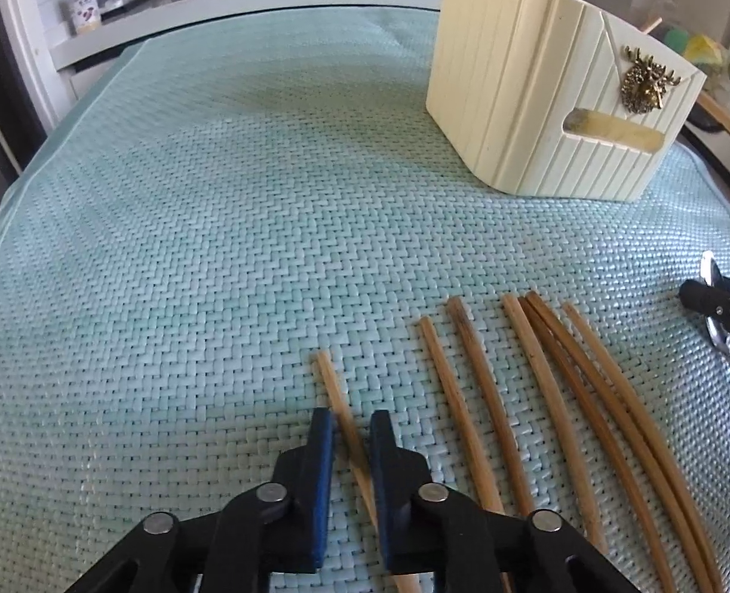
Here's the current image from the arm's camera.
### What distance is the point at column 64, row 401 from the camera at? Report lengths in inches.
I'd say 4.6 inches.

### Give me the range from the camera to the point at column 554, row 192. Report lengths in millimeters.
Close to 202 millimeters.

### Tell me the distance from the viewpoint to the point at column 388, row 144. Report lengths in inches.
Roughly 8.8 inches from the viewpoint.

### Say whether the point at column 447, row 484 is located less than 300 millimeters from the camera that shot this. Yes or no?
Yes.

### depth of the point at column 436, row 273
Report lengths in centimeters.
Approximately 16.5 centimeters.

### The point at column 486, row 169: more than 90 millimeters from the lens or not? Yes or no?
Yes.

